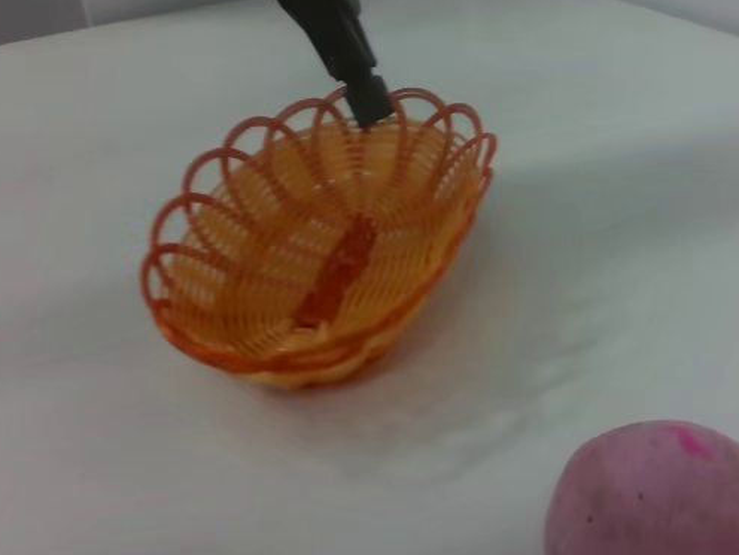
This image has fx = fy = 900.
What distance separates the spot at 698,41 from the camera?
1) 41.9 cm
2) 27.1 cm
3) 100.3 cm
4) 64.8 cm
4
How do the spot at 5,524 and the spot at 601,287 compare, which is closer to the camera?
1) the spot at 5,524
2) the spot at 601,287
1
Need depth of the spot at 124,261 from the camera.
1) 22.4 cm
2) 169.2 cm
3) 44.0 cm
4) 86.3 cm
3
